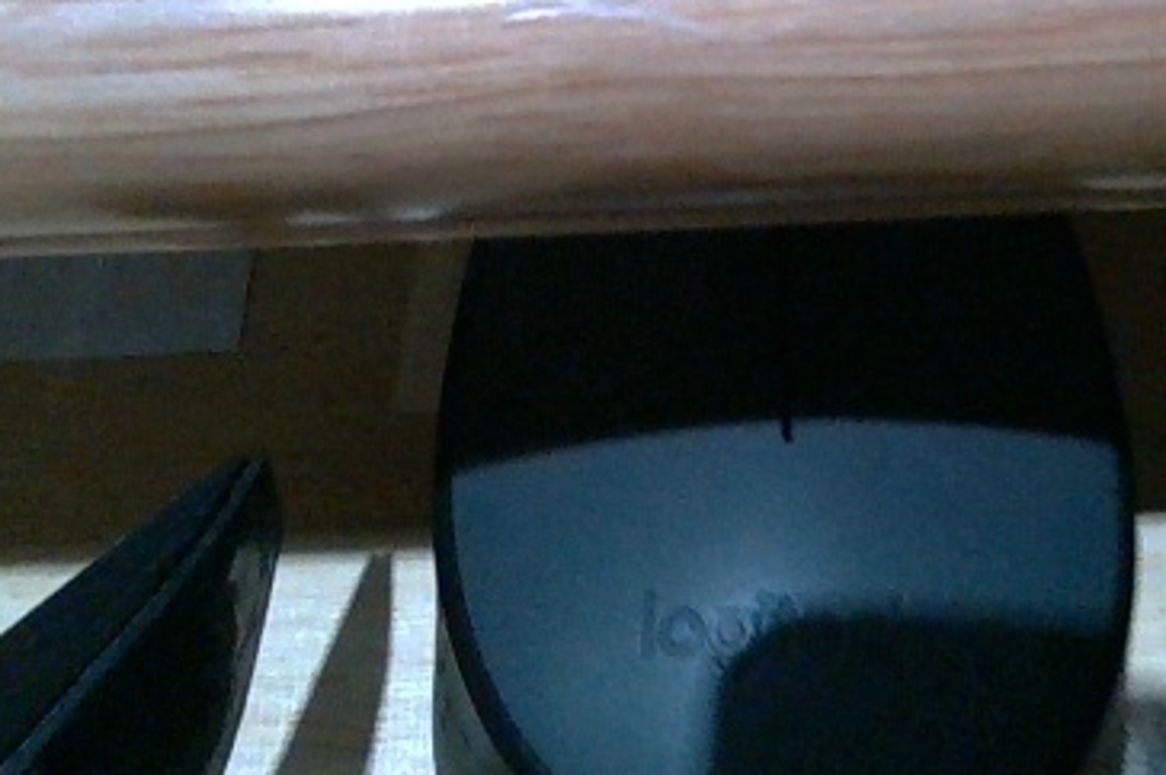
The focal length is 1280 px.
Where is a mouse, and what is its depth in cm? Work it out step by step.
Pixel: (789, 485)
Edges: (438, 577), (1133, 547)
Size in the image = sqrt((1133 - 438)^2 + (577 - 547)^2) = 696 px
Real size ≈ 5.4 cm
Depth = focal length * real size / size in the image = 1280 * 5.4 / 696 = 9.9 cm
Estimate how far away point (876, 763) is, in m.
0.09
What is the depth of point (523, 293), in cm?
11.3
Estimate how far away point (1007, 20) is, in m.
0.06
